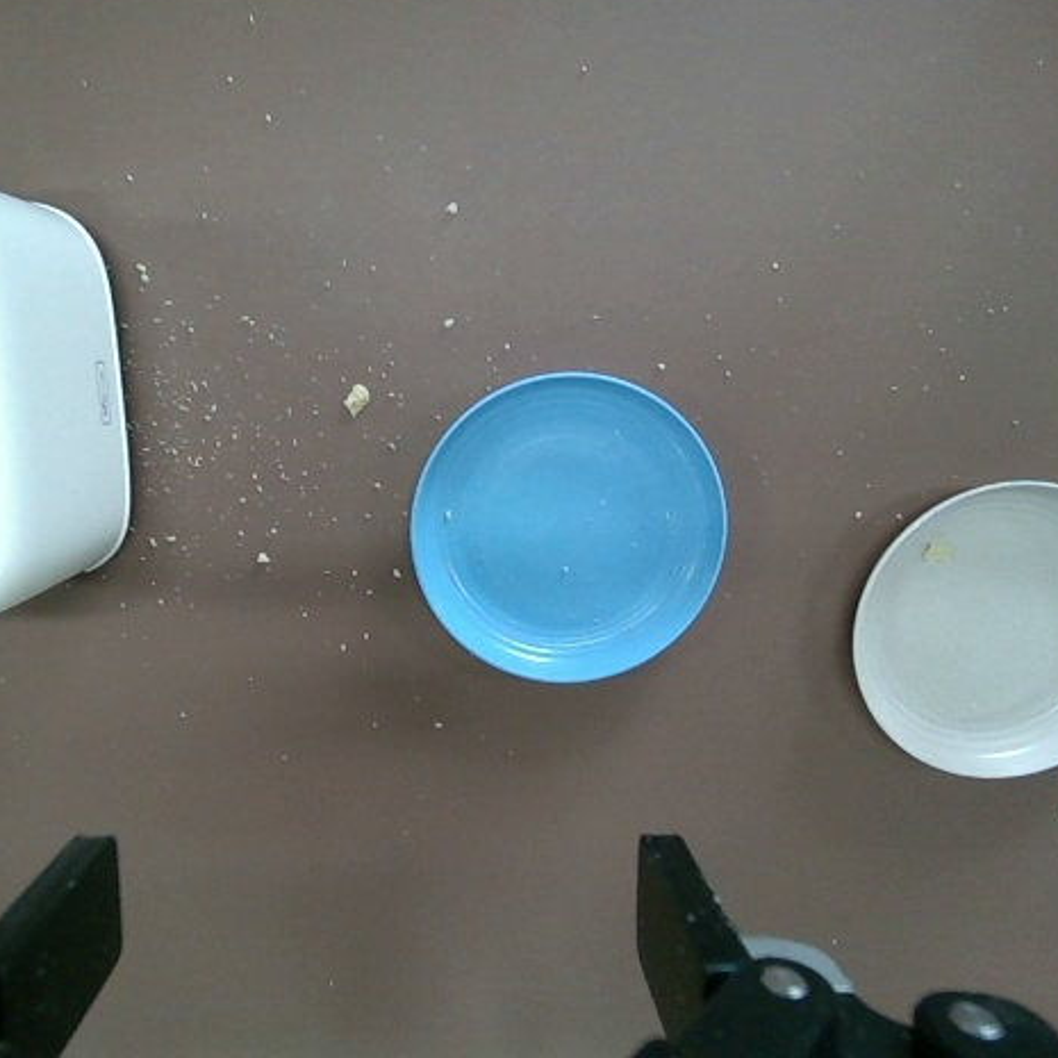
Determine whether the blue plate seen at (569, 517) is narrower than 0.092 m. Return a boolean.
false
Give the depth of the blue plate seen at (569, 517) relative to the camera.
about 56.8 cm
